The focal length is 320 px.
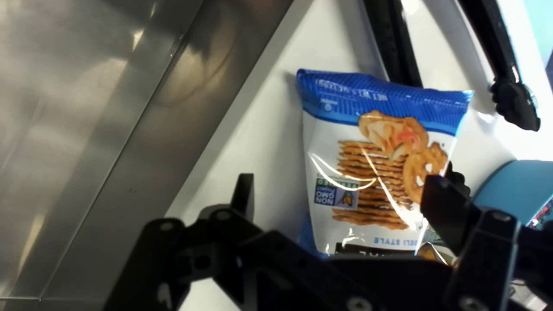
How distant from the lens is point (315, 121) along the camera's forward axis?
0.567 feet

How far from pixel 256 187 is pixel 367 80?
0.315 ft

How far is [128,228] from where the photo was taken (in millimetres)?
370

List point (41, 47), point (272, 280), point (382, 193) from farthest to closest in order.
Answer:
point (41, 47), point (382, 193), point (272, 280)

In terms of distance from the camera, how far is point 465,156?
323 mm

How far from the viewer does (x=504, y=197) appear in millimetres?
345

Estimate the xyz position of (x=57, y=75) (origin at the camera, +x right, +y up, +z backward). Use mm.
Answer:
(-196, 72, -282)

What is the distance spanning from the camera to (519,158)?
389mm

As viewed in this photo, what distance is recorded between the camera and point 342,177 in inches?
6.77

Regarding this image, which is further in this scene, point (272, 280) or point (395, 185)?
point (395, 185)

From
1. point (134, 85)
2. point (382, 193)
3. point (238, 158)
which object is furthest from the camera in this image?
point (134, 85)

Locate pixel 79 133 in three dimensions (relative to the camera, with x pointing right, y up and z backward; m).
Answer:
(-0.193, 0.023, -0.308)

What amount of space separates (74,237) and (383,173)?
0.338 meters

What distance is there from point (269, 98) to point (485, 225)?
0.121m

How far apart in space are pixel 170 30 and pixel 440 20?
0.235 m

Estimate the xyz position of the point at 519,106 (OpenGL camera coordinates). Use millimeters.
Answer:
(211, 43, -276)

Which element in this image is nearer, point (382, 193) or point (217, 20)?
point (382, 193)

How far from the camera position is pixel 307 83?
0.173 m

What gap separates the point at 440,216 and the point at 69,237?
1.199 ft

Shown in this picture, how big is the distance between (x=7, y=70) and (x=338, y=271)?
12.57 inches

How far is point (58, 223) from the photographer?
33.3 centimetres

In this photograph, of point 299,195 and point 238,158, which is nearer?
point 238,158

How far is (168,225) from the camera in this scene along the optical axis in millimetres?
106
